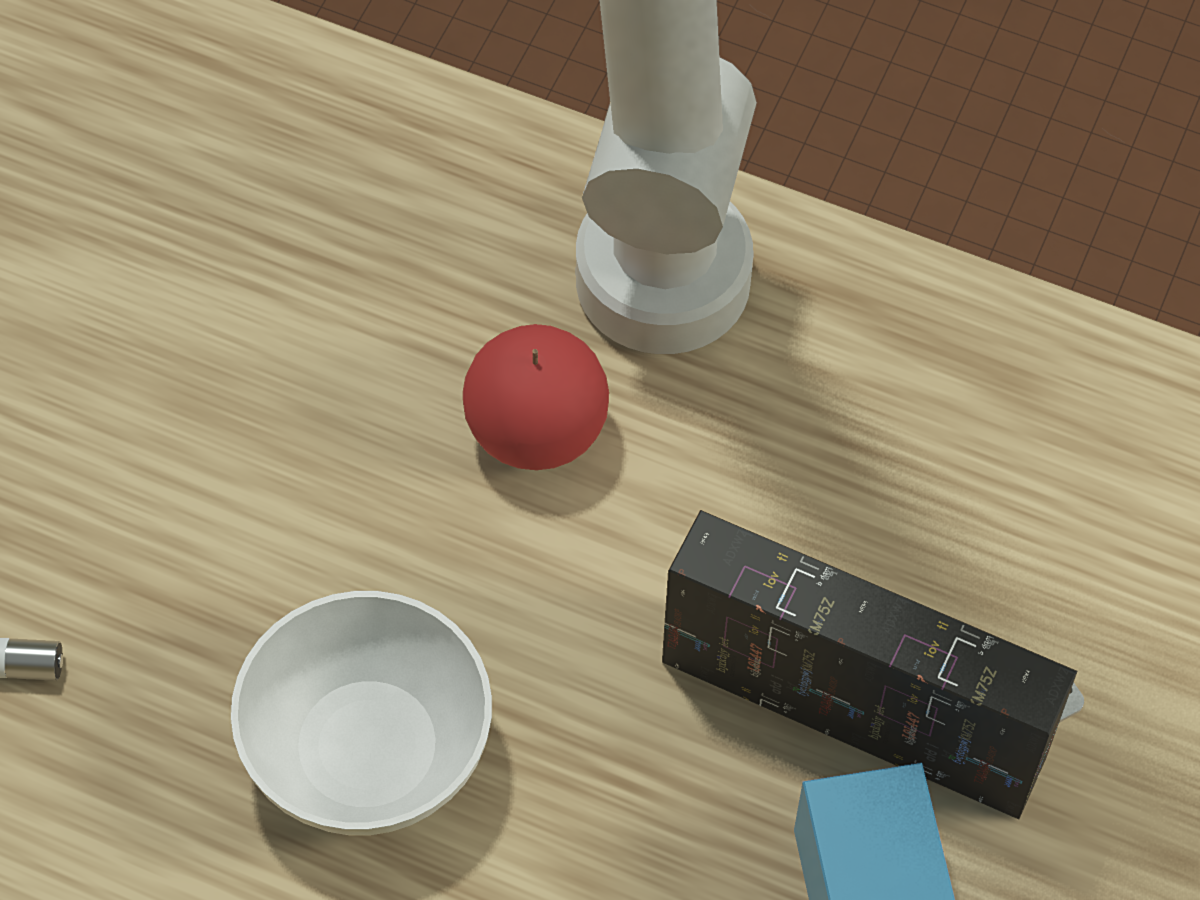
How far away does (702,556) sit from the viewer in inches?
50.11

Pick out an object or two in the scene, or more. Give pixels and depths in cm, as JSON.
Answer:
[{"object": "battery", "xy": [30, 659], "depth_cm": 133.1}]

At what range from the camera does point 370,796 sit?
131.4 centimetres

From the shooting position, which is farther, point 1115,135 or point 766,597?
point 1115,135

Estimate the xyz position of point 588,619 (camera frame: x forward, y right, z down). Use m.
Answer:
(1.363, -0.005, 0.079)

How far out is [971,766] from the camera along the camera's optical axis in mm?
1292

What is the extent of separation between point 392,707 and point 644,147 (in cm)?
27.9

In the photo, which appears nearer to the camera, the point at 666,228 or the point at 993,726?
the point at 993,726

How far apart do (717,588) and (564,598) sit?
0.123 meters

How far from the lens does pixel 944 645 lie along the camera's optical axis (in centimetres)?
125.3

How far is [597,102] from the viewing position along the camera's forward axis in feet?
8.630

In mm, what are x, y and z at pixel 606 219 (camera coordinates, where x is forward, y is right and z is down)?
(1351, 3, -106)

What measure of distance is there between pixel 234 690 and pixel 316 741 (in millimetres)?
53

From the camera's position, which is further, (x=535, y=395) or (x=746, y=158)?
(x=746, y=158)

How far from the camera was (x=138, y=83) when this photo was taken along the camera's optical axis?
151.0 cm

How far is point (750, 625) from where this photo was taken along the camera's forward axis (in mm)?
1277

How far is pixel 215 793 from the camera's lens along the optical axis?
1318 mm

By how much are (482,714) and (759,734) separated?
0.130 meters
